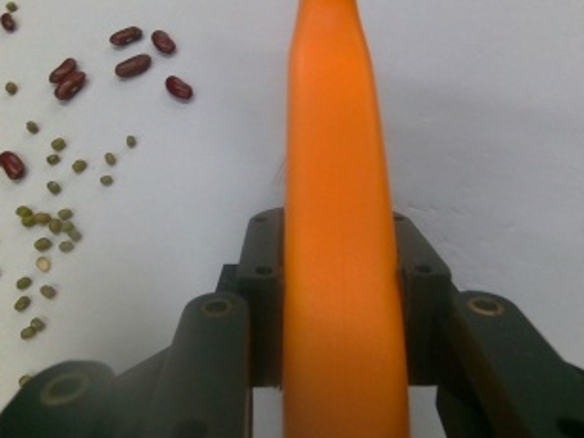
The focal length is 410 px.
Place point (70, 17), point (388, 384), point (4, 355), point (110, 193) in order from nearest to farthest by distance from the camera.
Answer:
1. point (388, 384)
2. point (4, 355)
3. point (110, 193)
4. point (70, 17)

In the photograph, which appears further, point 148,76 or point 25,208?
point 148,76

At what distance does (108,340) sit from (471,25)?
210 millimetres

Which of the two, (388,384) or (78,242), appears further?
(78,242)

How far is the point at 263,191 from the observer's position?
165 mm

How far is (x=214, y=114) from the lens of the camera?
18.2cm

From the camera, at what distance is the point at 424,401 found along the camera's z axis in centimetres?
11.6

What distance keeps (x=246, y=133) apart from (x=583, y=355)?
14.7 centimetres

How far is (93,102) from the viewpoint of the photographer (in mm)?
188

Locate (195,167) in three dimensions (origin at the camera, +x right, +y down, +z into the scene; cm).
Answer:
(-4.0, -2.2, 17.1)

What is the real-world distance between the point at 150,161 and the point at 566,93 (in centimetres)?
18.2

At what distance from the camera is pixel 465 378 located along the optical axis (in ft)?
0.213

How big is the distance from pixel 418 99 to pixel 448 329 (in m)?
0.133

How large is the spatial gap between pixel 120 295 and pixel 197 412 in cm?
11.2

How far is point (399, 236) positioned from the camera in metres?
0.092

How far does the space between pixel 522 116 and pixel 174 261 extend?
0.155 m

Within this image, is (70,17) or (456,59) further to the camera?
(70,17)

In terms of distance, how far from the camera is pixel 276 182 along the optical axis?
0.166m

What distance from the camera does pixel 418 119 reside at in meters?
0.176

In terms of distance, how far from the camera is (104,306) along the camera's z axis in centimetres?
14.8

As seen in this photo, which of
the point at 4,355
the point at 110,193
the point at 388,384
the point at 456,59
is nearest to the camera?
the point at 388,384

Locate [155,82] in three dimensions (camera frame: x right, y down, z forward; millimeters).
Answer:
(-64, -64, 191)

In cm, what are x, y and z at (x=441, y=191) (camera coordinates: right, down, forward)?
(5.9, -1.1, 16.1)
